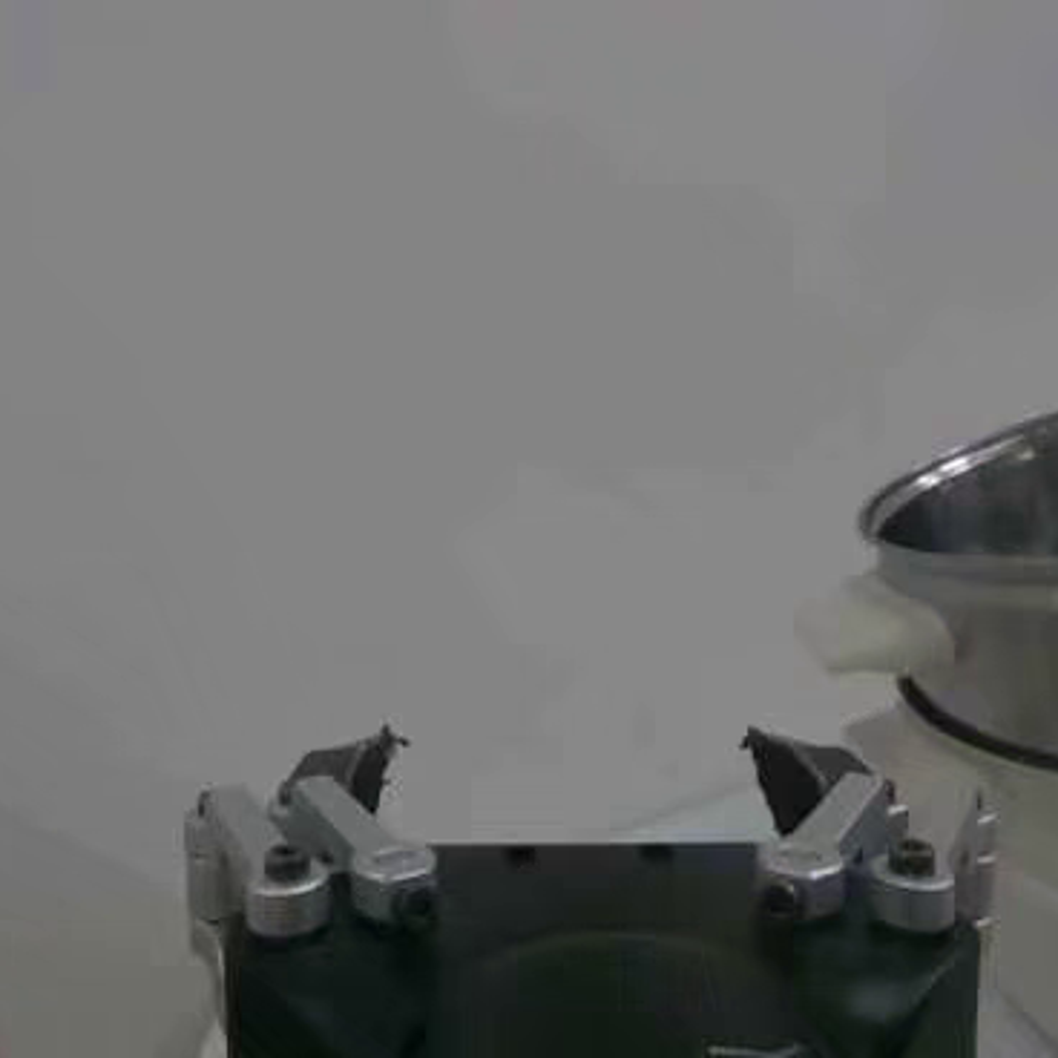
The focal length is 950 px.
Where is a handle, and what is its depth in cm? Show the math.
Location: (872, 631)
Opposite edges: (797, 623), (944, 623)
Apparent size = 944 - 797 = 147 px
Actual size ~ 5.5 cm
Distance = focal length * actual size / apparent size = 950 * 5.5 / 147 = 35.5 cm
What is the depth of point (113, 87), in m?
0.573
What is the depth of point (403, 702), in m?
0.658
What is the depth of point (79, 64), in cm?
57.0
